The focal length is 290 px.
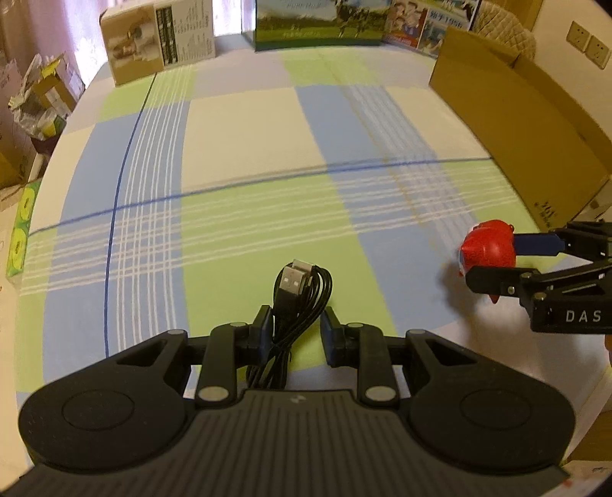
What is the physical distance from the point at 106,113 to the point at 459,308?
50.5cm

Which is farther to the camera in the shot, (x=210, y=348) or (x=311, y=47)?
(x=311, y=47)

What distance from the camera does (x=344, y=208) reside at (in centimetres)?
26.1

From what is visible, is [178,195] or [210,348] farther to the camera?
[178,195]

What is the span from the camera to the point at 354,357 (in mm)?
99

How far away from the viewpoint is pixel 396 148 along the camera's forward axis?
314 mm

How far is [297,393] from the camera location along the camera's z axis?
0.061m

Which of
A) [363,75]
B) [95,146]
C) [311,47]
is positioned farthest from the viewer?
[311,47]

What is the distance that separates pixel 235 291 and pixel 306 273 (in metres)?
0.081

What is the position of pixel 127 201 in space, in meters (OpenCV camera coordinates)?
(-0.171, -0.042, 0.248)

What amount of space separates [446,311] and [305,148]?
0.708ft

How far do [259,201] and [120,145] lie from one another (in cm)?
20.4

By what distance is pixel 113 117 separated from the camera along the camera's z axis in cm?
31.6

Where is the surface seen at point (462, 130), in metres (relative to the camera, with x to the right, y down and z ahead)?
(0.249, -0.172, 0.357)

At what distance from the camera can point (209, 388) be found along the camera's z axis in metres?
0.062

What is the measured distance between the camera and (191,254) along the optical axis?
8.89 inches

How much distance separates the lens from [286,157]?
0.290 metres
